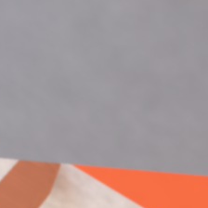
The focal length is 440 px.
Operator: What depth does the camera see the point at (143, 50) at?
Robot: 403mm
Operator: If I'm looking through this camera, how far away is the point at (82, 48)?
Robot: 438mm
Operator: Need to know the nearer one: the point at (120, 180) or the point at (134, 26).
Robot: the point at (134, 26)
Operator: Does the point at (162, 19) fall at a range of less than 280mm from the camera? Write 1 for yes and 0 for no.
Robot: 0
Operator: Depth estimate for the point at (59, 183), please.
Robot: 2014mm
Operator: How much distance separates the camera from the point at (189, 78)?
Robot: 396mm
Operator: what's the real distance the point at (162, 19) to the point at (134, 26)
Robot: 29mm
